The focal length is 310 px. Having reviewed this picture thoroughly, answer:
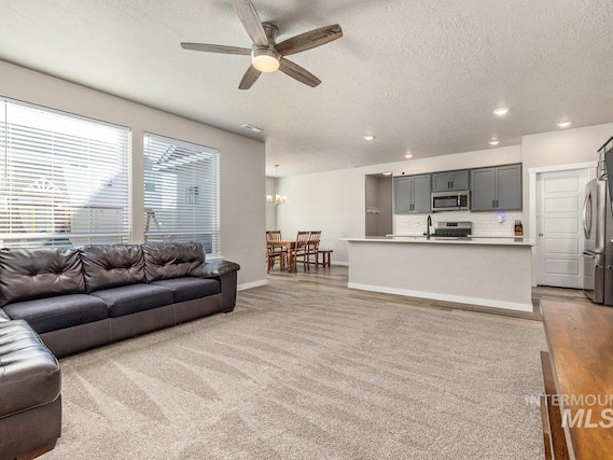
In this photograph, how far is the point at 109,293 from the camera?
10.4 ft

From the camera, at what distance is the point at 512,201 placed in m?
6.06

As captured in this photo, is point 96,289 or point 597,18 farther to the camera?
point 96,289

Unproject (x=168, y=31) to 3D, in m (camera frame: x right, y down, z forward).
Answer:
(-1.13, -1.64, 2.62)

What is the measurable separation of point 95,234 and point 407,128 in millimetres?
4726

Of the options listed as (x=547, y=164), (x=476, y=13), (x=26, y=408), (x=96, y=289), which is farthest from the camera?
(x=547, y=164)

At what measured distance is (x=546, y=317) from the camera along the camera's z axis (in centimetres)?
158

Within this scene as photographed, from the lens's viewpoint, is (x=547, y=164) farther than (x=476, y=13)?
Yes

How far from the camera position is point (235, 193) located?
5495mm

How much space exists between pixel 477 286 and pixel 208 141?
4.61m

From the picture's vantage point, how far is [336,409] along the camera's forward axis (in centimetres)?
189

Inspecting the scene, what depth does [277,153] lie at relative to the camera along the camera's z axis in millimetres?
6899

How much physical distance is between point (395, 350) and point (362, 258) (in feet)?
9.33

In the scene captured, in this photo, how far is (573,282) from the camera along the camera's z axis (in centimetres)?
508

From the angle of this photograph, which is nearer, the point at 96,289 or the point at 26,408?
the point at 26,408

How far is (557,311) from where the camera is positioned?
165 cm

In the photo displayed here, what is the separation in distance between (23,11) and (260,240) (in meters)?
4.17

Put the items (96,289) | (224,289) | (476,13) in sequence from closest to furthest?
(476,13)
(96,289)
(224,289)

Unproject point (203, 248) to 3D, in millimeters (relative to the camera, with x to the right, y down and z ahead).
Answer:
(-1548, 273, 4756)

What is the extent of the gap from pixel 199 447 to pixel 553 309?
2001 millimetres

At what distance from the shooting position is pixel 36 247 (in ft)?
11.0

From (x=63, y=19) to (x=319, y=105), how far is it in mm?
2655

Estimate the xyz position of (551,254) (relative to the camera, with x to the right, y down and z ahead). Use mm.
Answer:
(4178, 421, 5268)
